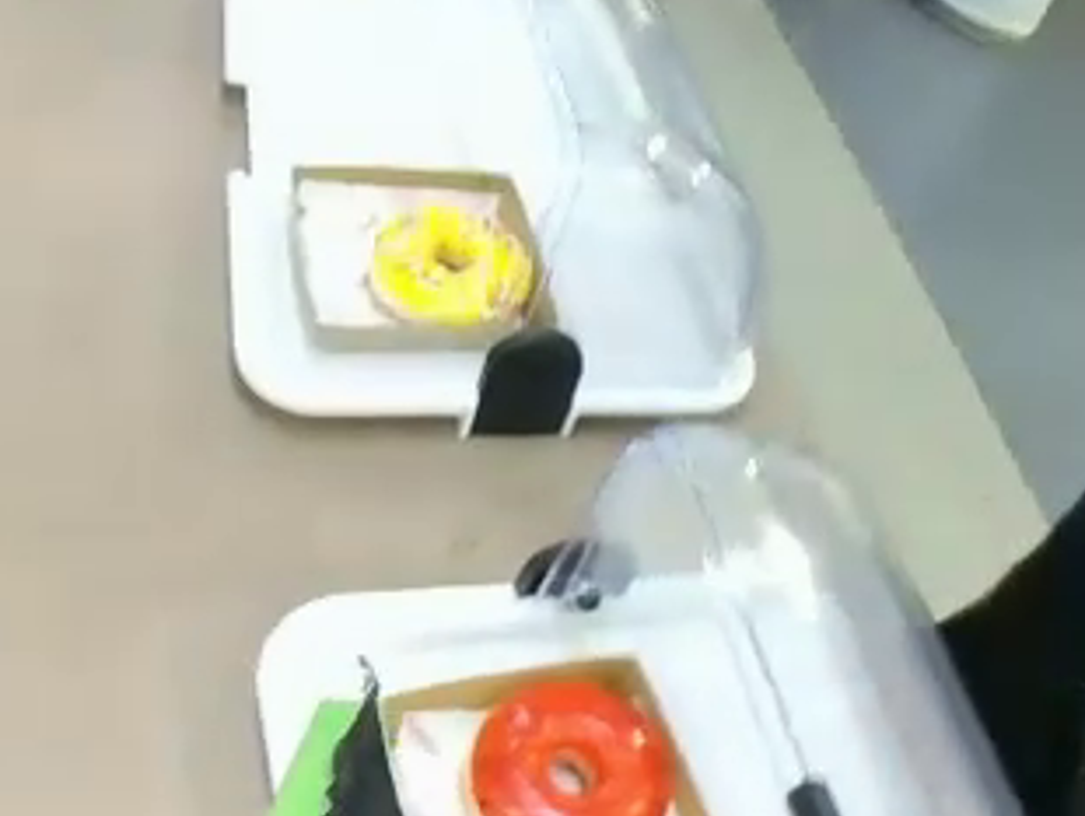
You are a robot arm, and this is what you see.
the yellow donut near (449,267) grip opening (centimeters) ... 9.3
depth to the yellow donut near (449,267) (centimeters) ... 72.1
